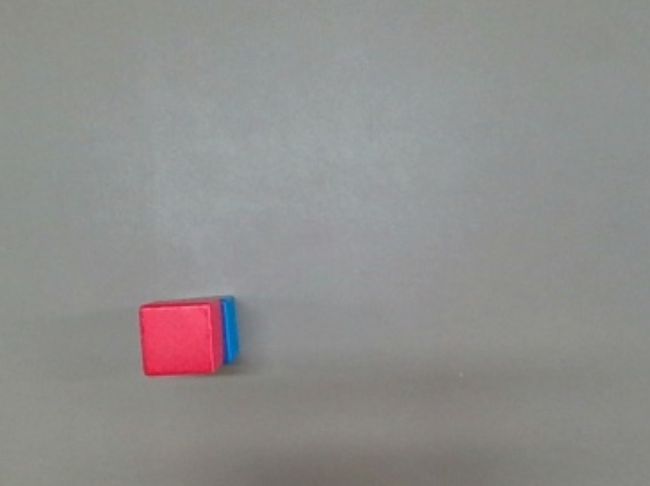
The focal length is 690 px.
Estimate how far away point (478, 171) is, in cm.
54.6
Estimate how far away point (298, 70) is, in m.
0.539
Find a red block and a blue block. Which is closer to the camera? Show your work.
Red block: at (180, 333), depth ≈ 47.0 cm
Blue block: at (228, 348), depth ≈ 52.3 cm
Depths: 47.0 < 52.3
Closer to the camera: red block
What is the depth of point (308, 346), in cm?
56.8
